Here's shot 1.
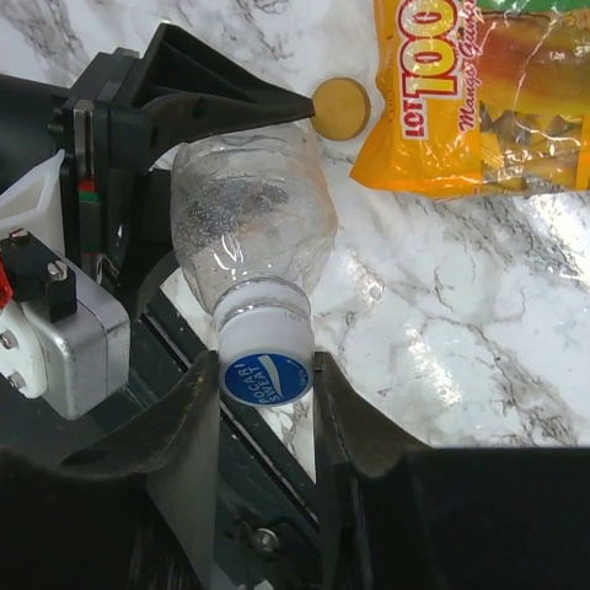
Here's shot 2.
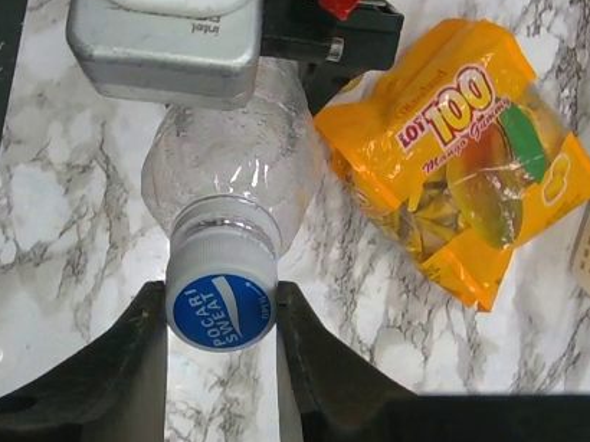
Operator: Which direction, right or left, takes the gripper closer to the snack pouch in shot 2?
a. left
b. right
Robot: b
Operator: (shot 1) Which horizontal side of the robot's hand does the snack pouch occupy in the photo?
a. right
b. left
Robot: a
